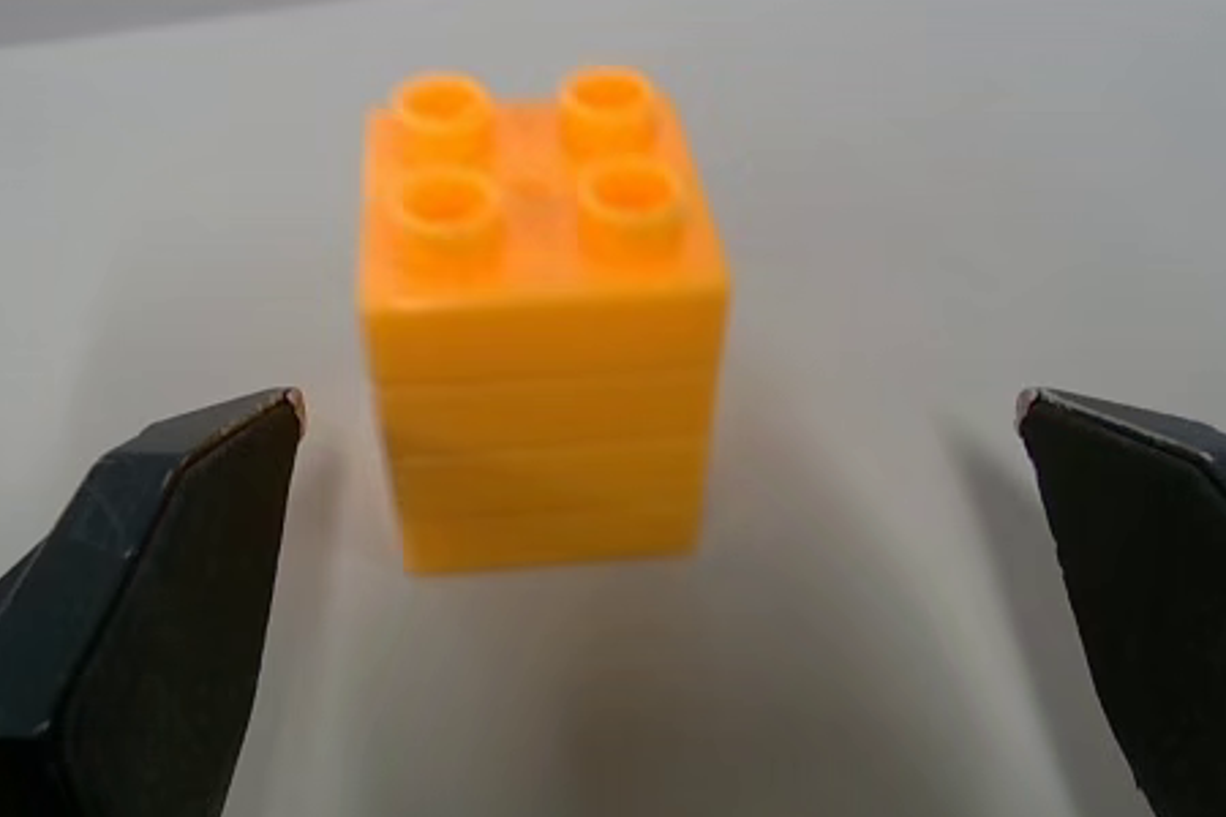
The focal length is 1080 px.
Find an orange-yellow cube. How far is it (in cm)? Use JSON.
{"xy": [538, 319], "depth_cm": 9.3}
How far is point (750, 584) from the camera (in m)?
0.111
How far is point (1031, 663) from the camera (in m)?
0.105
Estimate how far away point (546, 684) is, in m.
0.105
